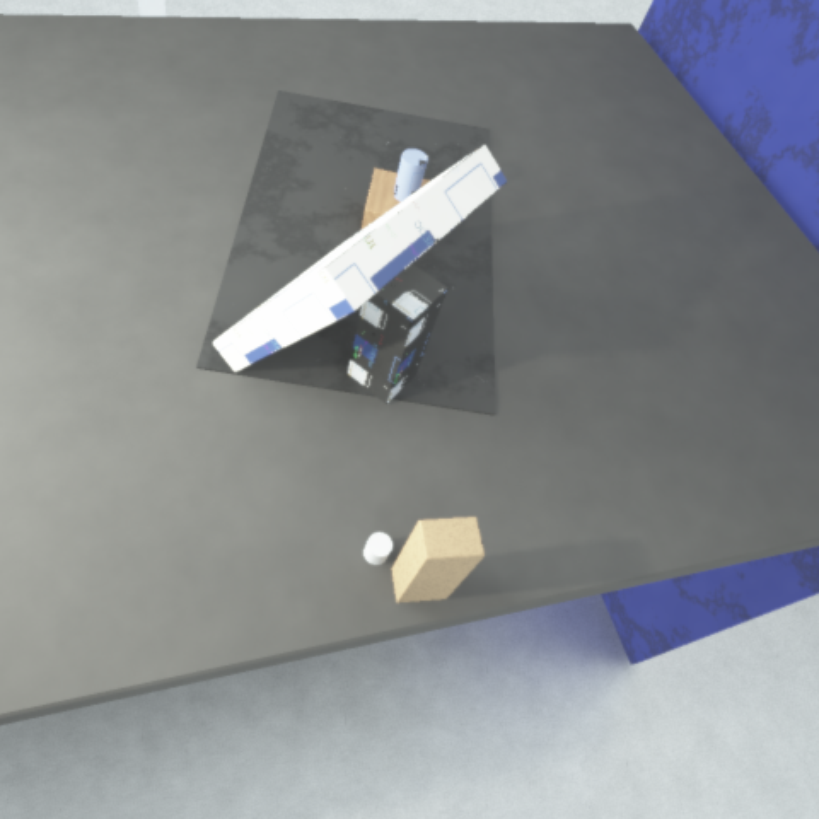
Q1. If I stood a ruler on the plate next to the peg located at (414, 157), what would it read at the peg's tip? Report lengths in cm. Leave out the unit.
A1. 4.2

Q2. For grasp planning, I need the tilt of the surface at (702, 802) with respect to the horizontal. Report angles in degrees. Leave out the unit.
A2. 0

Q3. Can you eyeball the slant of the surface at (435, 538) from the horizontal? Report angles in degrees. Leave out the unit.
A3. 0

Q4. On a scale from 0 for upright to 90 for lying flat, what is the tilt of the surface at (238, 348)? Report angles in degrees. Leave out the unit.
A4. 0

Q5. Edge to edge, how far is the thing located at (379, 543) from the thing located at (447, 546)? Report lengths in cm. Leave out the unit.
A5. 0.7

